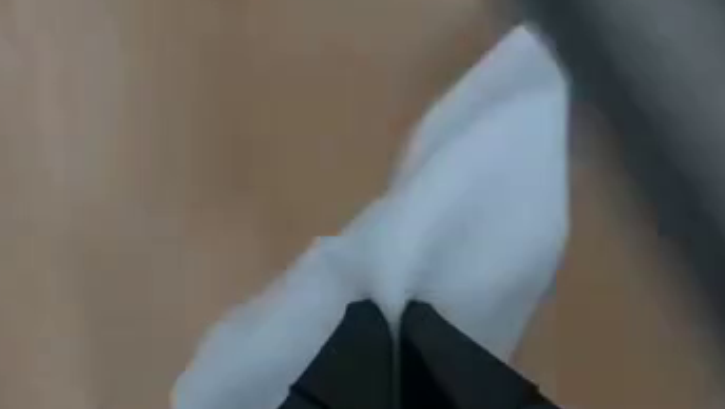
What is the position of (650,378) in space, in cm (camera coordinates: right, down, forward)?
(11.7, 7.1, 28.4)

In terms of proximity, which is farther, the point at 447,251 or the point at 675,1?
the point at 675,1

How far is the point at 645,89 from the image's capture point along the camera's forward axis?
297 mm

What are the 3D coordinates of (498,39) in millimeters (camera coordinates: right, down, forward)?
(66, -81, 342)

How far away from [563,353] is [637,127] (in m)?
0.107

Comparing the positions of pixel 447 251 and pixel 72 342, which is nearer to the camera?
pixel 447 251

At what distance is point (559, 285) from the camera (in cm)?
29.5

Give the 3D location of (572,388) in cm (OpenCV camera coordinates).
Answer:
(8.4, 7.4, 27.8)

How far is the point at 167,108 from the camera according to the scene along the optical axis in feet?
1.000

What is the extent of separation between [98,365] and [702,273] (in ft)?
0.831

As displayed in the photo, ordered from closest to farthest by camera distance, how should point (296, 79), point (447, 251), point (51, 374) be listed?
1. point (447, 251)
2. point (51, 374)
3. point (296, 79)

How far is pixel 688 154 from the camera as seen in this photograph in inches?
11.22

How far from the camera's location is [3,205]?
0.909 ft

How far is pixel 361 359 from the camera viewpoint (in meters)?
0.082

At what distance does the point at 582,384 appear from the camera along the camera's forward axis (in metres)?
0.279

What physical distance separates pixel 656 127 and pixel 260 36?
0.599 ft

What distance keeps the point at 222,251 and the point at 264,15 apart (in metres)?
0.122

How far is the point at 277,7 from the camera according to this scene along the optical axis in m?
0.334

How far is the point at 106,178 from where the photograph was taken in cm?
28.8

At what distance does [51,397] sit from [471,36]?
9.75 inches

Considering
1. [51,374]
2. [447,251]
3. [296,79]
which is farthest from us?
[296,79]

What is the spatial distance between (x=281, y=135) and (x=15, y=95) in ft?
0.395
